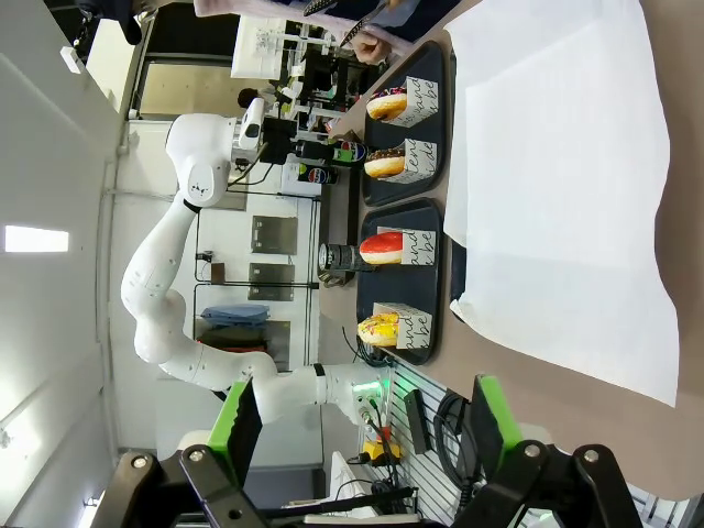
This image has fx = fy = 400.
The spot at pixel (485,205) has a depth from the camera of 45 cm.
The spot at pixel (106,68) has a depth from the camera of 360 cm.
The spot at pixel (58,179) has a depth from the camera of 285 cm.
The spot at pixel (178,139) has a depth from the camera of 64 cm.
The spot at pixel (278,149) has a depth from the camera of 70 cm.
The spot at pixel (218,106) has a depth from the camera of 441 cm.
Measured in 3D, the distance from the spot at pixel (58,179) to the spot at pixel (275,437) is 360 cm.
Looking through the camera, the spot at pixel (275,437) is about 433 cm away.
